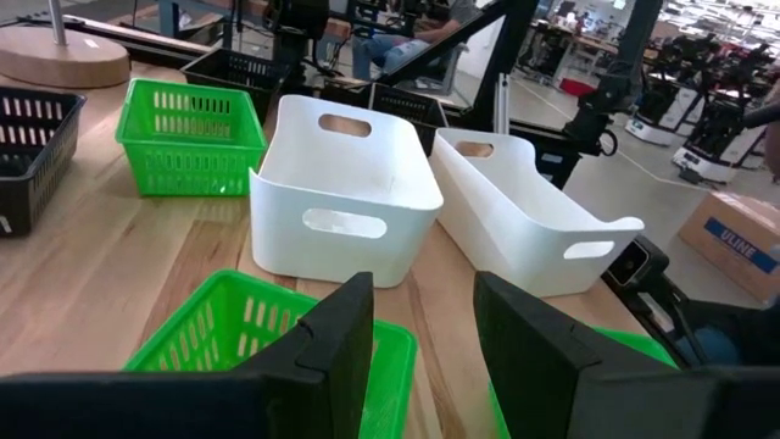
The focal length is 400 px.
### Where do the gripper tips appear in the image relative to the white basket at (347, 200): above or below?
Below

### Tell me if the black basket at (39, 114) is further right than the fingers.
Nope

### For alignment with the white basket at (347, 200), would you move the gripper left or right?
Left

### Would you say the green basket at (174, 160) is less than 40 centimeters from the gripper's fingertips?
Yep

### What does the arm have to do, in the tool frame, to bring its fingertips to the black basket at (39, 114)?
Left: 31.4 centimeters; up: 2.9 centimeters; forward: 24.8 centimeters

